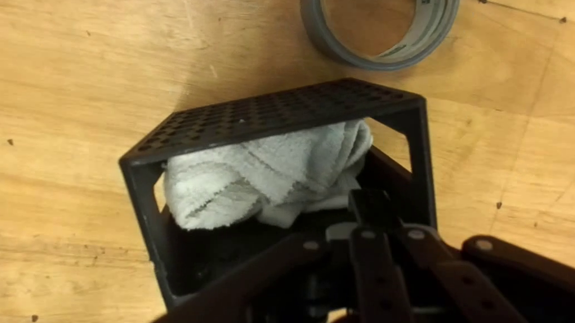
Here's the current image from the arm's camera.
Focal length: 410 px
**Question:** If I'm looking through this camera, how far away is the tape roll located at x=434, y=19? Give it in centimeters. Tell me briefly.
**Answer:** Approximately 26.1 cm.

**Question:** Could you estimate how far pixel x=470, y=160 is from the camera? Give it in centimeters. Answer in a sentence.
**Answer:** Pixel x=470, y=160 sits about 33.2 cm away.

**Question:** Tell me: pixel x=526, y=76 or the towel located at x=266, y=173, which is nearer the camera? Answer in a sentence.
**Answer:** The towel located at x=266, y=173 sits closer.

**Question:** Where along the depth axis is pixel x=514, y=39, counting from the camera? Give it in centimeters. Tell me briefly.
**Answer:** 30.8 cm, roughly.

